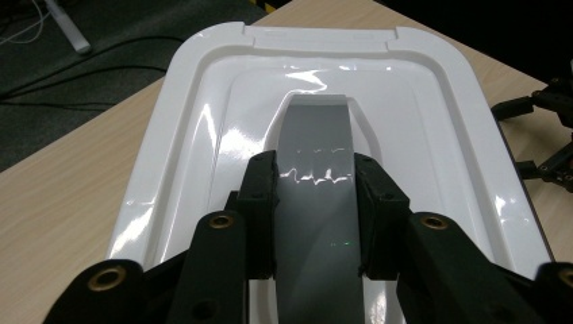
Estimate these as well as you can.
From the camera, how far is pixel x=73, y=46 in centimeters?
143.7cm

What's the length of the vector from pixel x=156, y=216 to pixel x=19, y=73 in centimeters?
183.8cm

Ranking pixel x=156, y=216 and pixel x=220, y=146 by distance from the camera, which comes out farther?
Pixel x=220, y=146

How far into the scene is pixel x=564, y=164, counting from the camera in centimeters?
29.1cm

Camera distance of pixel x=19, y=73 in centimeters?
139.7cm

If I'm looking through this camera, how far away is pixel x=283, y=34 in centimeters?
18.0cm

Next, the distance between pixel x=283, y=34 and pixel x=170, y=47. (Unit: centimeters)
149.4cm

